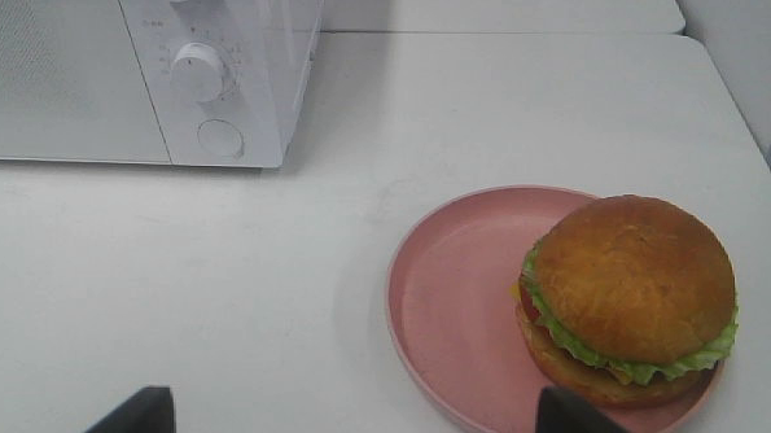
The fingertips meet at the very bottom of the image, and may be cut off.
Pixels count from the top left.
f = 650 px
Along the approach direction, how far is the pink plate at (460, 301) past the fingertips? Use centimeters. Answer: Roughly 29.8 centimeters.
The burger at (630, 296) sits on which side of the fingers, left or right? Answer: Right.
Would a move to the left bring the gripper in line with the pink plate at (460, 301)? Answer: No.
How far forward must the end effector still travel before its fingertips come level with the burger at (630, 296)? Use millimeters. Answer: Roughly 197 millimeters.
